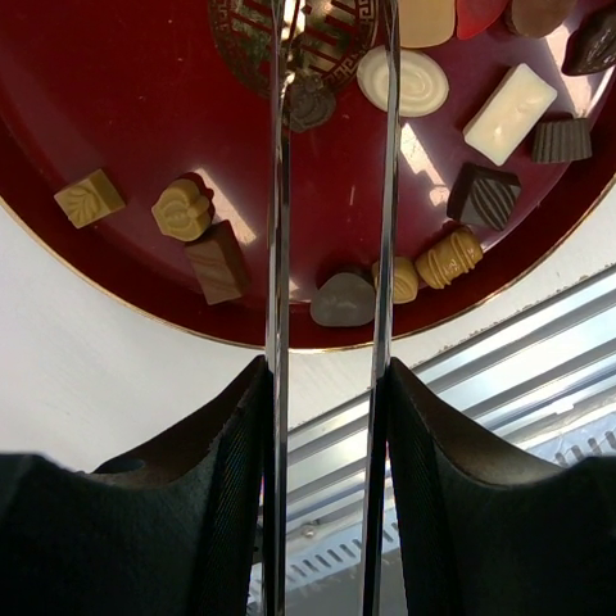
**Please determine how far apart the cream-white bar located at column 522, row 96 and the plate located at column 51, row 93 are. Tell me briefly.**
roughly 0.203 metres

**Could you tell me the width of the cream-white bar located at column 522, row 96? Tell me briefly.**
About 0.022 metres across.

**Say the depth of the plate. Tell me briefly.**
0.221 metres, roughly.

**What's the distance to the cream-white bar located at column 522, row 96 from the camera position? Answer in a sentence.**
I'd say 0.204 metres.

